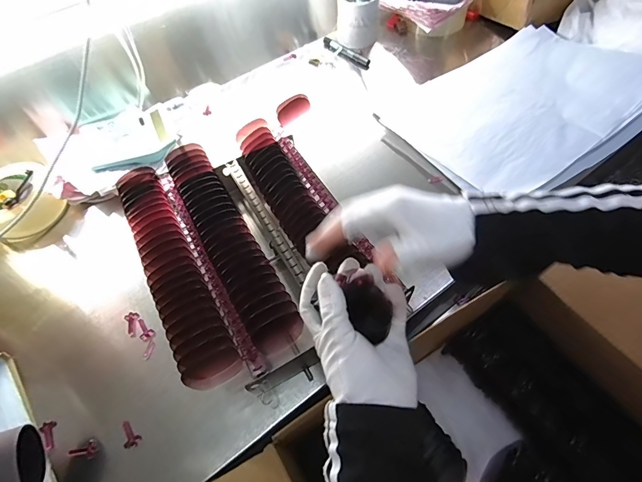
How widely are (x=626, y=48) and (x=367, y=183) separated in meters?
0.520

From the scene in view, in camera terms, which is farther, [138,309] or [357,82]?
[357,82]

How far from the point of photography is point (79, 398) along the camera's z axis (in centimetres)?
65.7

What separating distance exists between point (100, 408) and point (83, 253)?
0.295 meters

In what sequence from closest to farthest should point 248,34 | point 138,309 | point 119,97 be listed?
point 138,309, point 119,97, point 248,34

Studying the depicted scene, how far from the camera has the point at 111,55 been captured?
2.439 ft

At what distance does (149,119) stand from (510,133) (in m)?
0.611

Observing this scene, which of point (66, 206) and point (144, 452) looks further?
point (144, 452)

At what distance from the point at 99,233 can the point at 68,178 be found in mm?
117

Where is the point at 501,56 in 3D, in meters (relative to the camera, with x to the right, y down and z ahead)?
(0.352, -0.359, 0.710)

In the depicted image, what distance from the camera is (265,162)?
49.5 cm

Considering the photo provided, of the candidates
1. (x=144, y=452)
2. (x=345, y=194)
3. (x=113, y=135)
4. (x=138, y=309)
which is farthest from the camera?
(x=144, y=452)

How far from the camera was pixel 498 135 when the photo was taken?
56.9cm

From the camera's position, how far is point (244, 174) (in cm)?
52.0

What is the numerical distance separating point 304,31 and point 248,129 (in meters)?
0.474

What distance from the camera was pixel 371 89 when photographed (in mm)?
874

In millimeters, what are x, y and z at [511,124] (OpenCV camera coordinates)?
(303, -186, 582)

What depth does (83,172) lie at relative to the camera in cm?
58.3

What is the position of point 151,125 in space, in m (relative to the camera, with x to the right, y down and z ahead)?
(-0.302, -0.206, 0.649)

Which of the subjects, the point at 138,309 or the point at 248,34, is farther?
the point at 248,34

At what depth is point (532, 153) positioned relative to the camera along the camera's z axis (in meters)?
0.562

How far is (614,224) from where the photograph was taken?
0.289 m

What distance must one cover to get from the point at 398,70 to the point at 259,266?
2.255 ft
